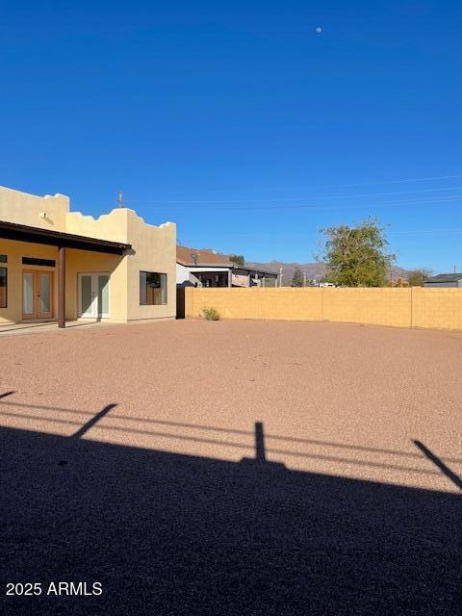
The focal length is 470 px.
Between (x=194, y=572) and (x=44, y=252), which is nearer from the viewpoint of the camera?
(x=194, y=572)

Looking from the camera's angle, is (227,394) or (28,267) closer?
(227,394)

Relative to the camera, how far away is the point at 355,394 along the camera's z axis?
7.54 m

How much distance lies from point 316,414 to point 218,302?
22.0m

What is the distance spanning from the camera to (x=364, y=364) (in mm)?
10859

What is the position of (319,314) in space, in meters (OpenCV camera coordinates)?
(4.90, 0.35, 25.95)

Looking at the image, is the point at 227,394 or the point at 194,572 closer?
the point at 194,572

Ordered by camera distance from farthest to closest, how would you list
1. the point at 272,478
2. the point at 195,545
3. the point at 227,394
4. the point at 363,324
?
the point at 363,324, the point at 227,394, the point at 272,478, the point at 195,545

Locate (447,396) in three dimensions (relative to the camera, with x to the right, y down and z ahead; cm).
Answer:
(349, 142, 752)

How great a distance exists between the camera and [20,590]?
252cm

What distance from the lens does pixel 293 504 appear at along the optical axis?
11.8ft

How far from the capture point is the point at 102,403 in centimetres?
659

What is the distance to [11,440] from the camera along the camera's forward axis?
502 cm

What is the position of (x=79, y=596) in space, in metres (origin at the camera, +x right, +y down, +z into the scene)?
(-0.81, 1.54, 2.49)

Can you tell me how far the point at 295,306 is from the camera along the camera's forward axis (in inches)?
1037

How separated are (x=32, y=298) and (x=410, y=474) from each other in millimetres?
18678

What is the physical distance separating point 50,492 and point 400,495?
9.32 feet

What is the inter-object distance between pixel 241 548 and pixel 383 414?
3909mm

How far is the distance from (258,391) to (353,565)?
4873mm

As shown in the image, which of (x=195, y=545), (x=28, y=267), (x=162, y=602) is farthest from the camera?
(x=28, y=267)

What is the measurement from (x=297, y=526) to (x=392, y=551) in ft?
2.08

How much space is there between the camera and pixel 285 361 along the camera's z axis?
1106cm

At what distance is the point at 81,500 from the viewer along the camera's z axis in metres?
3.61
